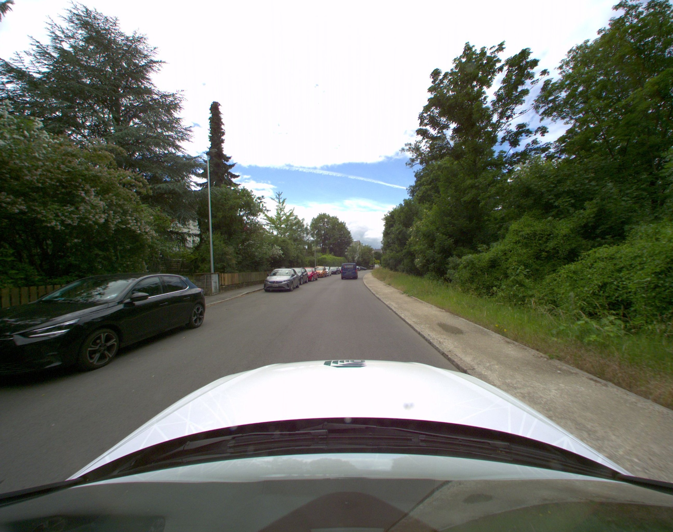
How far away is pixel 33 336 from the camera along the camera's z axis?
331 centimetres

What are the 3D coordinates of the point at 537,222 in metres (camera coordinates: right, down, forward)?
(8.43, -1.79, 10.84)

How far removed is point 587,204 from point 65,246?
1705cm

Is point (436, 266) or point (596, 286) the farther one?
point (436, 266)

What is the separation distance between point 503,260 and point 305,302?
8.51m

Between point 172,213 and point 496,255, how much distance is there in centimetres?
1791

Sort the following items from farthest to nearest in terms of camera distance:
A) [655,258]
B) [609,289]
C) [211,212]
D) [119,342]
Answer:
[211,212] → [609,289] → [655,258] → [119,342]

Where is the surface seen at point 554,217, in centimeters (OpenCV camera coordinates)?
(921, -199, 1084)

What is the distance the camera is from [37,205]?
590cm

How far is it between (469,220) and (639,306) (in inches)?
439

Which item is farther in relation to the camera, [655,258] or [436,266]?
[436,266]

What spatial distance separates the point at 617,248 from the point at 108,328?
10125 mm

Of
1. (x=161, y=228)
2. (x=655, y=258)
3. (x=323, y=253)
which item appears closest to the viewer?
(x=655, y=258)

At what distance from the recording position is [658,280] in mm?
4391

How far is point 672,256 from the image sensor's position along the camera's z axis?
4.19 meters

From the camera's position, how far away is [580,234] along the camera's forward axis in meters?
10.6

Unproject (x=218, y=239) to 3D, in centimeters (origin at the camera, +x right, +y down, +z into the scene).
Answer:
(-855, -175, 1753)

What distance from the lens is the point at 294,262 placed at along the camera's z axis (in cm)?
3480

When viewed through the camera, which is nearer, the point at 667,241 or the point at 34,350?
the point at 34,350

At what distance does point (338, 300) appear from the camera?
441 inches

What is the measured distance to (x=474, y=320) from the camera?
6.19m

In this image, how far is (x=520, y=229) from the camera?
10659 millimetres

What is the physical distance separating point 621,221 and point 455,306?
8063 mm
